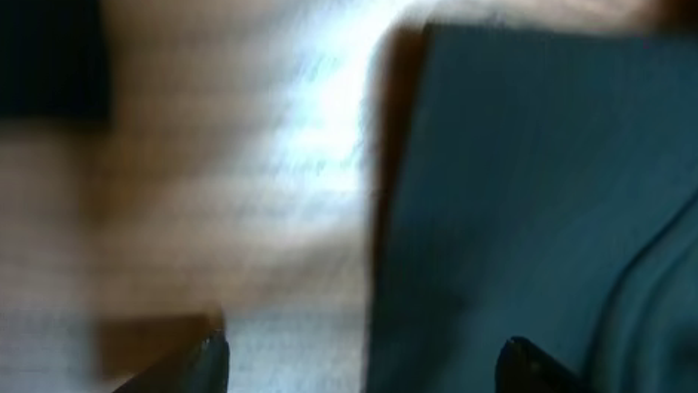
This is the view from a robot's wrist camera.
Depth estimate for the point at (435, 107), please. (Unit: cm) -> 10.3 cm.
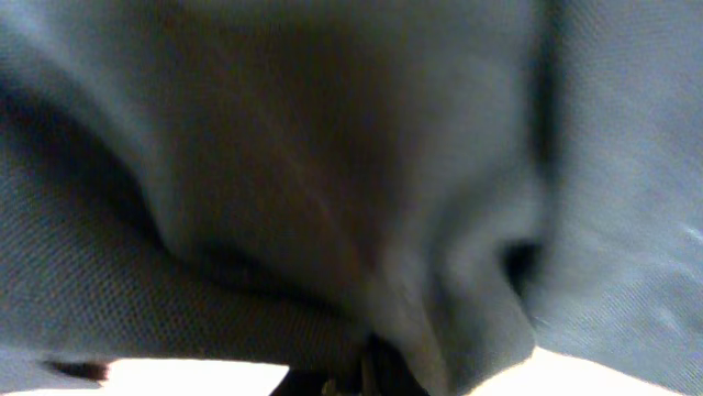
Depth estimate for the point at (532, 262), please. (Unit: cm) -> 13.1 cm.
